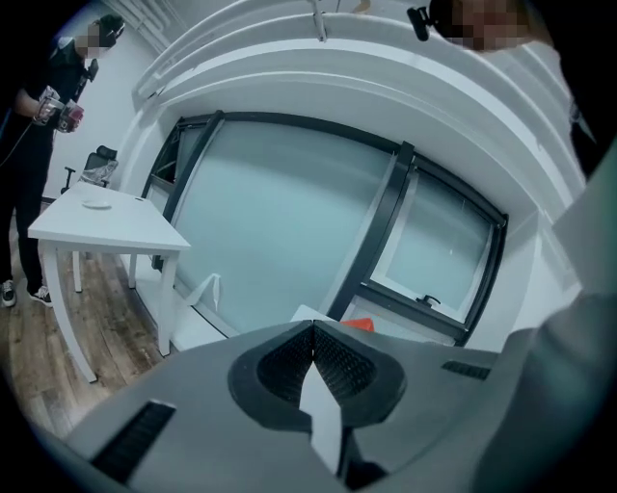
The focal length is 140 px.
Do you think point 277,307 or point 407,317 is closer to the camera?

point 407,317

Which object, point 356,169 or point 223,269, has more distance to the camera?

point 223,269

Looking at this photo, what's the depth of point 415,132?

~55.1 cm

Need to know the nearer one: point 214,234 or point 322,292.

point 322,292

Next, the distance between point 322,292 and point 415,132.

~104.0 cm

